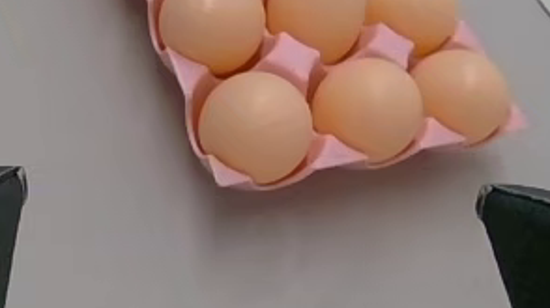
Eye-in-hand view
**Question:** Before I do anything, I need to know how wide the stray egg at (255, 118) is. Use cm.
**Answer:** 3.7 centimeters

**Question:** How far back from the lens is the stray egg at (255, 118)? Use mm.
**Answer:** 241 millimeters

